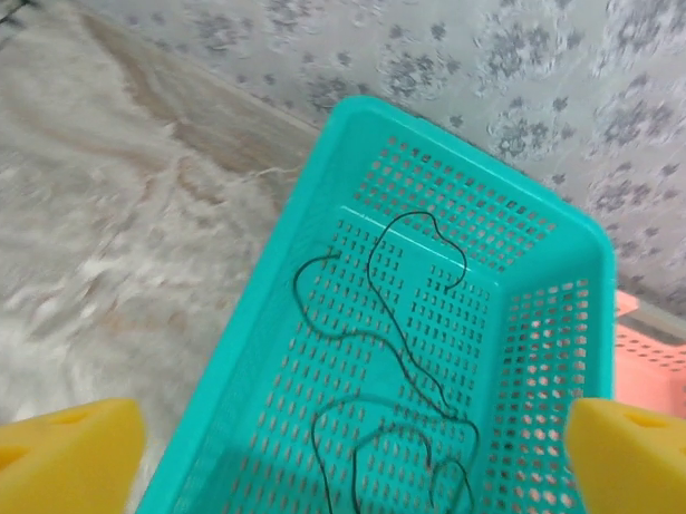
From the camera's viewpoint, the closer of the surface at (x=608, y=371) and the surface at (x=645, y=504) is the surface at (x=645, y=504).
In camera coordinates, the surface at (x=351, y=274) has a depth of 39.0 cm.
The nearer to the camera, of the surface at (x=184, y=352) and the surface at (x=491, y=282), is the surface at (x=184, y=352).
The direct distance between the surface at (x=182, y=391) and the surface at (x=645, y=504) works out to 29.8 cm.
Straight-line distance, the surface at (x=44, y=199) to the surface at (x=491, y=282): 39.5 cm.
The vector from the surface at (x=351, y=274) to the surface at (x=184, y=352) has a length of 15.2 cm.
